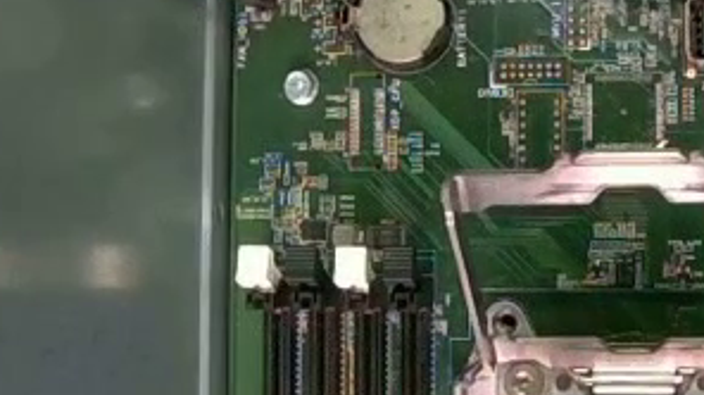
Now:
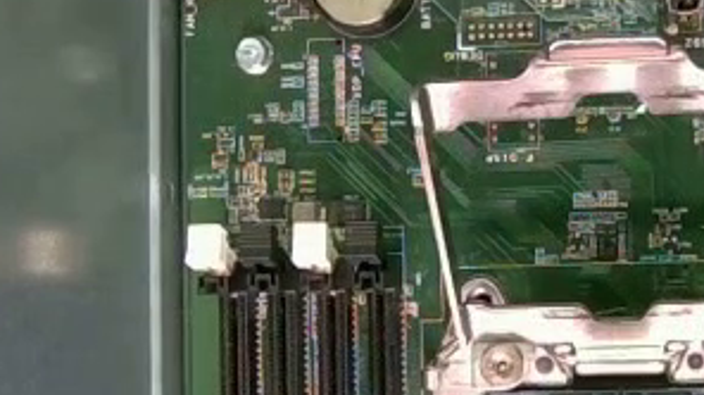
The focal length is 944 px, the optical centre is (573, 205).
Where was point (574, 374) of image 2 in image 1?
[591, 393]
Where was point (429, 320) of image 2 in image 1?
[457, 337]
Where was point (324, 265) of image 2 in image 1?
[362, 285]
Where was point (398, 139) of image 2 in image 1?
[432, 168]
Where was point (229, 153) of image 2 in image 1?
[275, 178]
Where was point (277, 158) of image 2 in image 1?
[319, 183]
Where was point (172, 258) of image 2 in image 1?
[220, 272]
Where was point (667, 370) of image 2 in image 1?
[677, 391]
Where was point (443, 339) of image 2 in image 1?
[470, 357]
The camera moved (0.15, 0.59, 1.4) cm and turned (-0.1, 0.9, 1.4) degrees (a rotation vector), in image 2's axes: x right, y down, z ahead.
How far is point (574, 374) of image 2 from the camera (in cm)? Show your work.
In image 1: (591, 393)
Lens distortion: small
Without the rotation = (591, 393) rotated by (0.1, -0.9, -1.4) degrees = (581, 391)
Parallax in y = 391 − 374 = 17 px
Pixels from centre = 391 − 205 = 186 px
Depth = (focal length × move down − pixels from centre × move ahead) / parallax = (944 × 0.59 − 186 × 1.4) / 17 = (556.96 − 260.4) / 17 = 296.56 / 17 = 17.4 cm
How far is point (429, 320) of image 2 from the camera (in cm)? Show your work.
In image 1: (457, 337)
Lens distortion: small
Without the rotation = (457, 337) rotated by (0.1, -0.9, -1.4) degrees = (445, 339)
Parallax in y = 339 − 320 = 19 px
Pixels from centre = 339 − 205 = 134 px
Depth = (focal length × move down − pixels from centre × move ahead) / parallax = (944 × 0.59 − 134 × 1.4) / 19 = (556.96 − 187.6) / 19 = 369.36 / 19 = 19.4 cm
